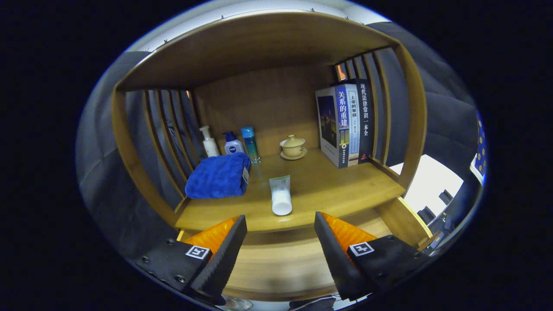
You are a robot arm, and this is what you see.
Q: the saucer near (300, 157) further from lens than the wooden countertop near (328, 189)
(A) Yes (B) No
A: A
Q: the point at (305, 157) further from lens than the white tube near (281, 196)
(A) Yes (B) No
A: A
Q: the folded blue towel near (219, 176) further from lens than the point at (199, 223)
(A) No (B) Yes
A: B
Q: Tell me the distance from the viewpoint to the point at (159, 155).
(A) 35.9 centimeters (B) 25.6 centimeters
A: B
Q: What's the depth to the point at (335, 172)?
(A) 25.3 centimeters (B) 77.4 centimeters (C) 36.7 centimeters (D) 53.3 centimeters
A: C
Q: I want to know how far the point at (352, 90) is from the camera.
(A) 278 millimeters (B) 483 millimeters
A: A
